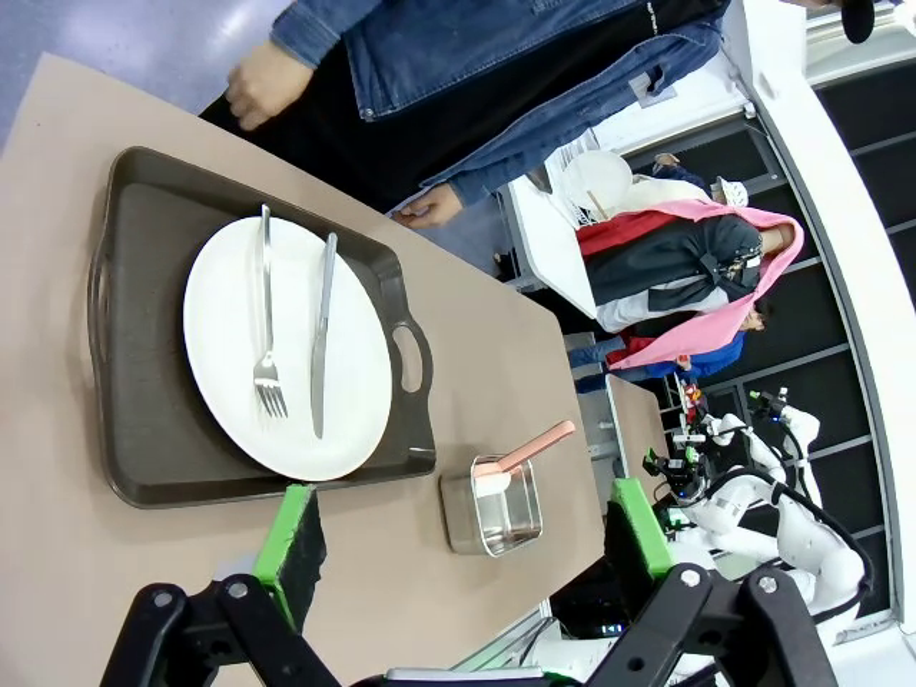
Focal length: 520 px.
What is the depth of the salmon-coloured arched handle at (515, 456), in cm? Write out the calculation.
True size: about 13.7 cm
Edges: (475, 477), (574, 426)
Size in pixels = sqrt((574 - 475)^2 + (477 - 426)^2) = 111 px
Depth = focal length * true size / size in pixels = 520 * 13.7 / 111 = 64.2 cm
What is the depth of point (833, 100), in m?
3.372
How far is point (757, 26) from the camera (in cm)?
279.0
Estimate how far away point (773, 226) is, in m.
1.726
